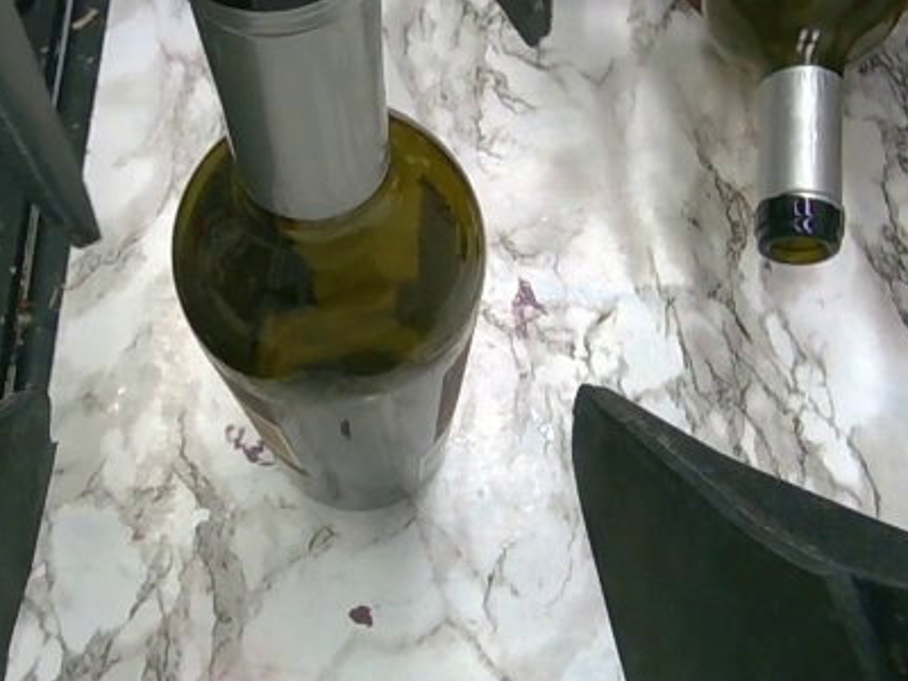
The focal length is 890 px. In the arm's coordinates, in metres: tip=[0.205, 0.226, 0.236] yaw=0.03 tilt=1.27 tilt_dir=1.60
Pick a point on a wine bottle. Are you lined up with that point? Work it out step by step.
Wine bottle: at (328, 221)
Going straight down, the gripper lands at: (348, 566)
Offset right in the picture ≈ 0.004 m
Offset up in the picture ≈ 0.037 m
Picture right, in the arm's axes = (cos(yaw), sin(yaw)) = (cos(0.03), sin(0.03)) = (1.000, 0.030)
Picture up, in the arm's axes = (-sin(yaw), cos(yaw)) = (-0.030, 1.000)
Move = offset right × picture right + offset up × picture up = 0.004 × (1.000, 0.030) + 0.037 × (-0.030, 1.000) = (0.003, 0.037) m
Target = tip + move = (0.205, 0.226) + (0.003, 0.037) = (0.208, 0.263) m
Length of the move = √(0.003² + 0.037²) = 0.037 m
Lined up (within 0.02 m)? 0.037 ≥ 0.02, so no
